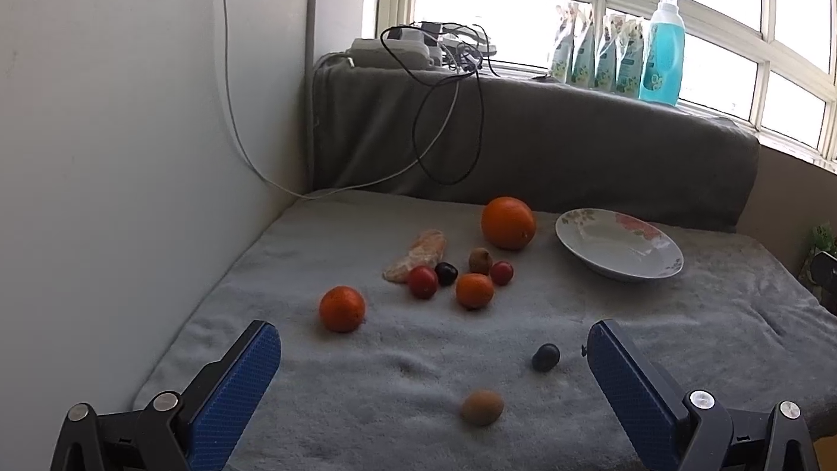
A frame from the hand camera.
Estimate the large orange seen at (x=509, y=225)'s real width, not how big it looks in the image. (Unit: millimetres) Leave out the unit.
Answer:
66
